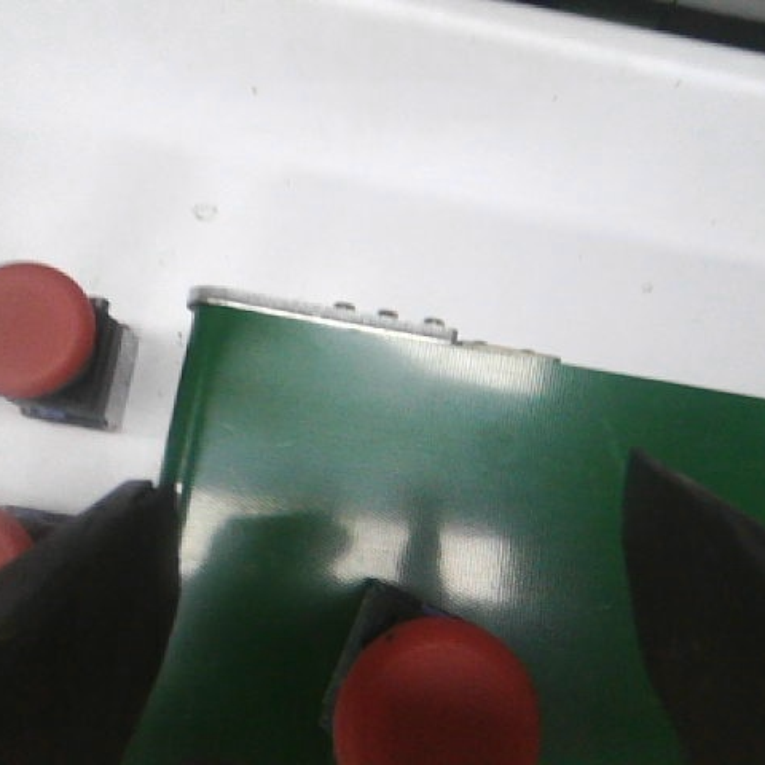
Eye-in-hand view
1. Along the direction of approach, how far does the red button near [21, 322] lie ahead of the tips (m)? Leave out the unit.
0.11
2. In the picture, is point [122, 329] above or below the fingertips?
above
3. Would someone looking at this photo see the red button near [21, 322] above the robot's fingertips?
yes
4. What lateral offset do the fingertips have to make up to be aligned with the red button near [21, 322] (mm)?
left 103
